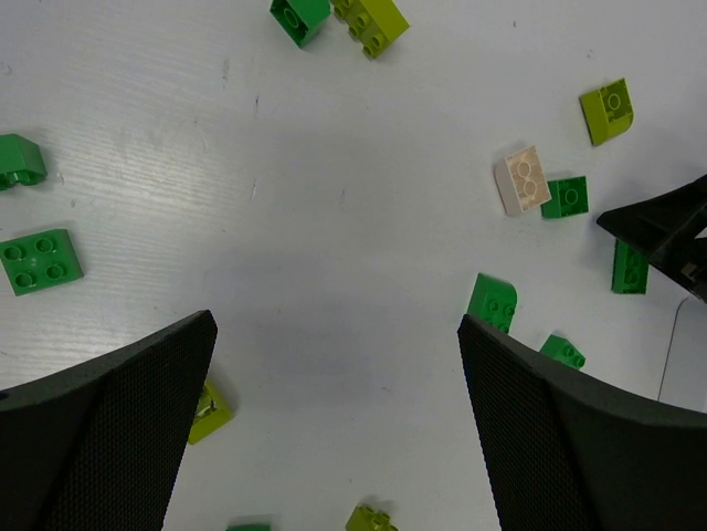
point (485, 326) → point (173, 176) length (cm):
23
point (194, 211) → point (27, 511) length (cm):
24
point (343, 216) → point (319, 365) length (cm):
11
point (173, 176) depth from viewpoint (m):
0.28
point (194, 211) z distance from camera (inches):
11
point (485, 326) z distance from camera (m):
0.13
